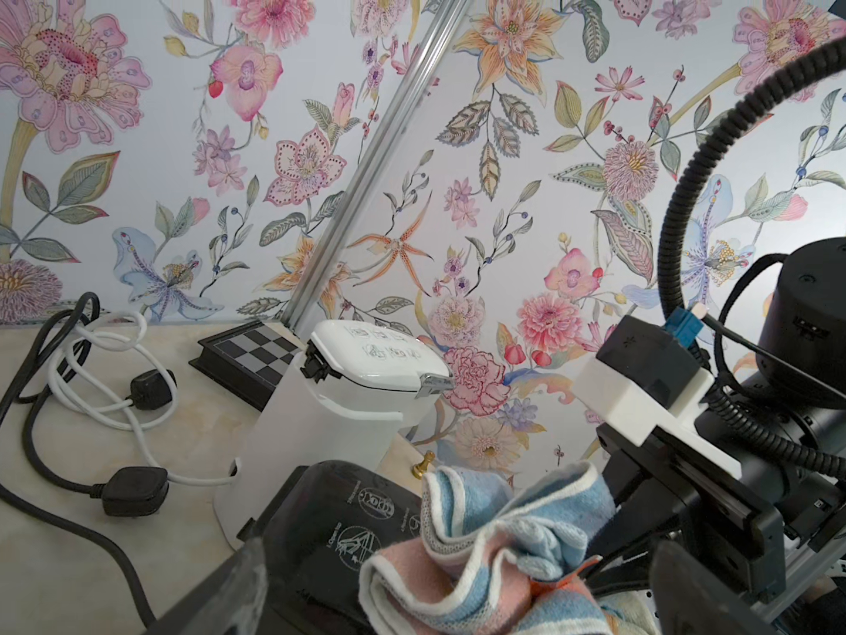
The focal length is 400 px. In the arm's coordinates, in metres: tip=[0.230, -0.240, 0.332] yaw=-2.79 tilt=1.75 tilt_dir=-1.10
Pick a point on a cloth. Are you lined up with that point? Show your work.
Cloth: at (480, 605)
Spot straight below the gripper: below the picture
Gap right in the picture: about 0.037 m
Gap up in the picture: about 0.044 m
Picture right, in the arm's axes = (cos(yaw), sin(yaw)) = (cos(-2.79), sin(-2.79)) = (-0.939, -0.344)
Picture up, in the arm's axes = (-sin(yaw), cos(yaw)) = (0.344, -0.939)
Move = gap right * picture right + gap up * picture up = 0.037 * (-0.939, -0.344) + 0.044 * (0.344, -0.939) = (-0.020, -0.054) m
New position = tip + move = (0.230, -0.240) + (-0.020, -0.054) = (0.210, -0.294) m
Distance to move = sqrt((-0.020)^2 + (-0.054)^2) = 0.058 m
Lined up (within 0.02 m)? 0.058 >= 0.02, so no
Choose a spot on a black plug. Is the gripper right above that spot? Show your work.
Black plug: at (135, 490)
Spot straight below the gripper: below the picture
Gap right in the picture: about -0.172 m
Gap up in the picture: about 0.234 m
Picture right, in the arm's axes = (cos(yaw), sin(yaw)) = (cos(-2.79), sin(-2.79)) = (-0.939, -0.344)
Picture up, in the arm's axes = (-sin(yaw), cos(yaw)) = (0.344, -0.939)
Move = gap right * picture right + gap up * picture up = -0.172 * (-0.939, -0.344) + 0.234 * (0.344, -0.939) = (0.242, -0.161) m
New position = tip + move = (0.230, -0.240) + (0.242, -0.161) = (0.472, -0.401) m
Distance to move = sqrt(0.242^2 + (-0.161)^2) = 0.291 m
Lined up (within 0.02 m)? 0.291 >= 0.02, so no
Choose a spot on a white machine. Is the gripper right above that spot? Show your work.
White machine: at (366, 380)
Spot straight below the gripper: below the picture
Gap right in the picture: about -0.045 m
Gap up in the picture: about 0.272 m
Picture right, in the arm's axes = (cos(yaw), sin(yaw)) = (cos(-2.79), sin(-2.79)) = (-0.939, -0.344)
Picture up, in the arm's axes = (-sin(yaw), cos(yaw)) = (0.344, -0.939)
Move = gap right * picture right + gap up * picture up = -0.045 * (-0.939, -0.344) + 0.272 * (0.344, -0.939) = (0.136, -0.240) m
New position = tip + move = (0.230, -0.240) + (0.136, -0.240) = (0.366, -0.480) m
Distance to move = sqrt(0.136^2 + (-0.240)^2) = 0.276 m
Lined up (within 0.02 m)? 0.276 >= 0.02, so no
